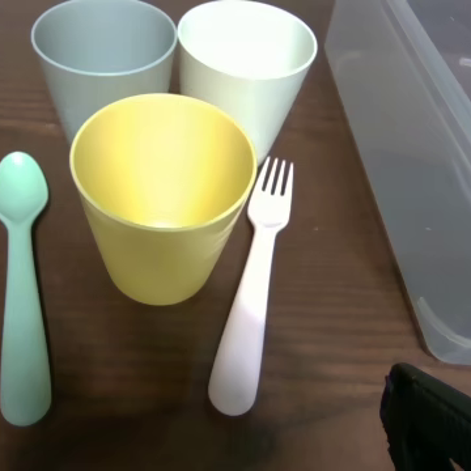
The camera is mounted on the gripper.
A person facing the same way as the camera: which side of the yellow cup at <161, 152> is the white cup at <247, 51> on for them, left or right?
right

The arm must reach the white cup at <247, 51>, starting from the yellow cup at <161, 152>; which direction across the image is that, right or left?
right

